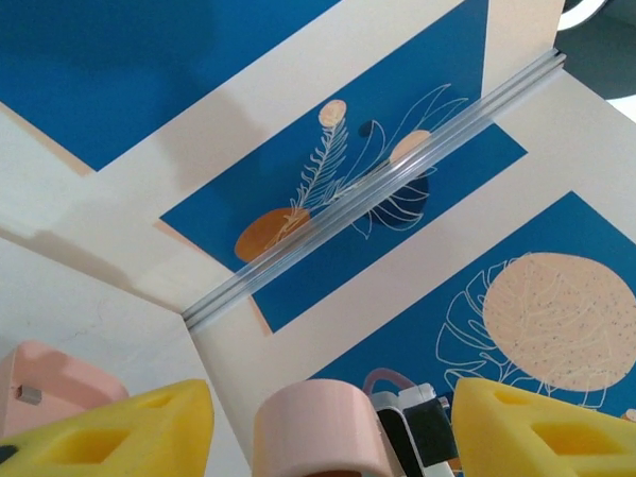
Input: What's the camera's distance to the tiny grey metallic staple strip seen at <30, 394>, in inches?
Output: 14.8 inches
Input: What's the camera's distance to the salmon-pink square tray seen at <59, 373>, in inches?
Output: 15.5 inches
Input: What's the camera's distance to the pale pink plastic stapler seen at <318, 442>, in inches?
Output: 2.4 inches
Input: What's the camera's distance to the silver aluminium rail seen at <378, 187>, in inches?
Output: 33.7 inches
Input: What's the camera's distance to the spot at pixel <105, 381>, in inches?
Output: 16.8 inches
